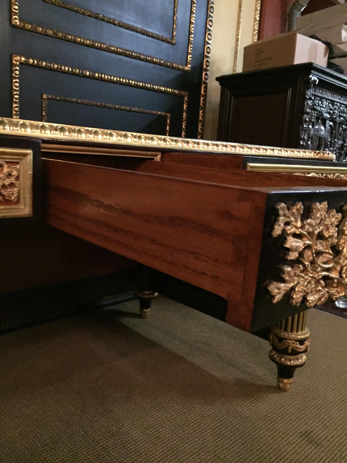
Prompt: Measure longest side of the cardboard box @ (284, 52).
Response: 0.45m.

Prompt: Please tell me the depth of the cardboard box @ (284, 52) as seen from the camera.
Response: 2.93m.

